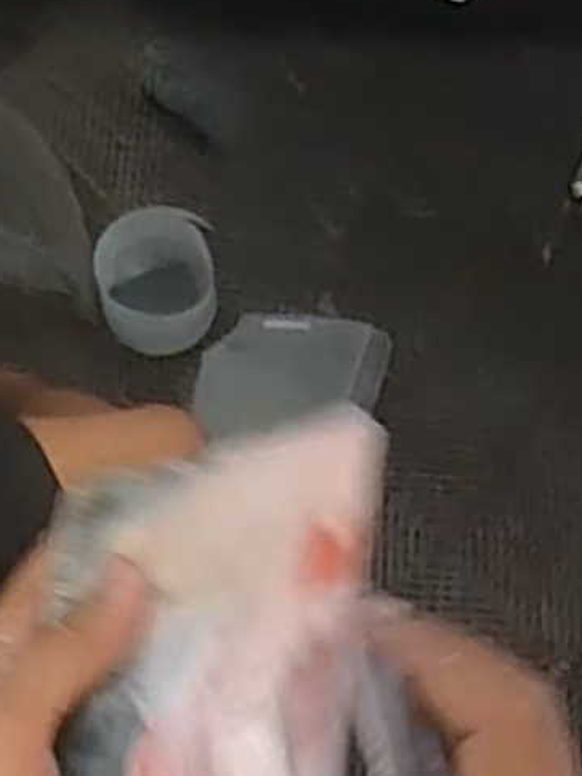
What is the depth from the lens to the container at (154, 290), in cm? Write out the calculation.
Edges: (154, 205), (154, 358)
True size parallel to the image plane ≈ 19.6 cm
Size in the image = 358 - 205 = 153 px
Focal length ≈ 1190 px
Depth = focal length × true size / size in the image = 1190 × 19.6 / 153 = 152.4 cm
